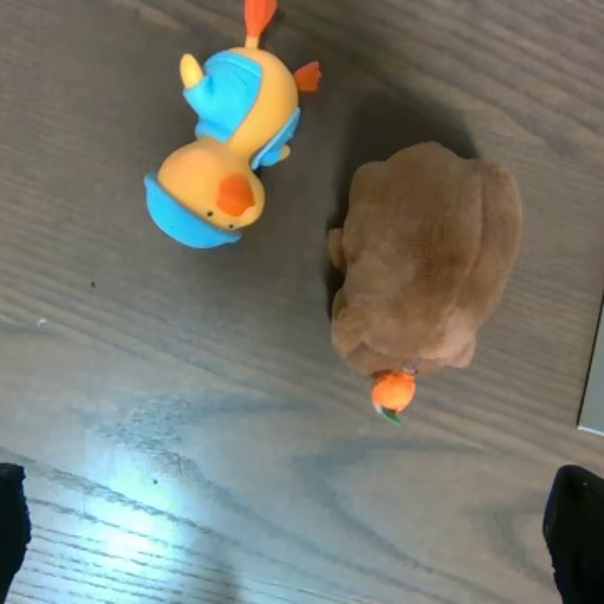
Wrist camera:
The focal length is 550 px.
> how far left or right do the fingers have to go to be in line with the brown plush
Right 6.1cm
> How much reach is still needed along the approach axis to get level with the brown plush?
14.1cm
